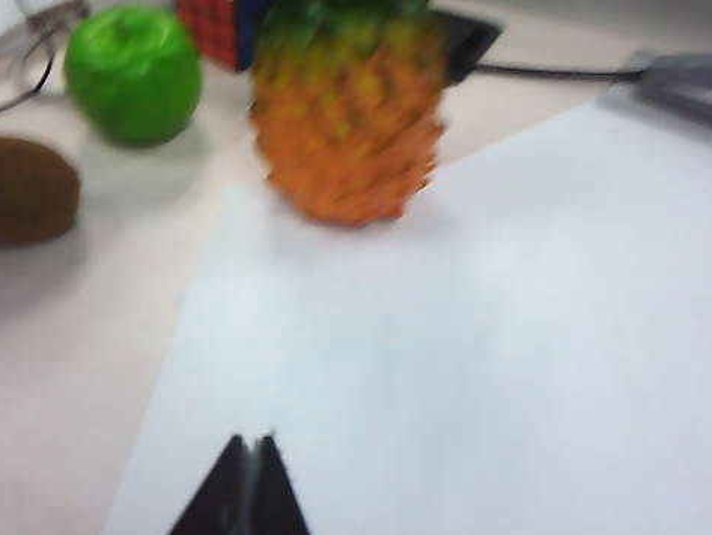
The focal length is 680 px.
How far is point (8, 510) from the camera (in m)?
0.25
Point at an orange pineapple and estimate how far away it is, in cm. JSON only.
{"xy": [351, 61], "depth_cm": 29.8}
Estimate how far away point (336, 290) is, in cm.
33.0
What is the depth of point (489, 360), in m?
0.30
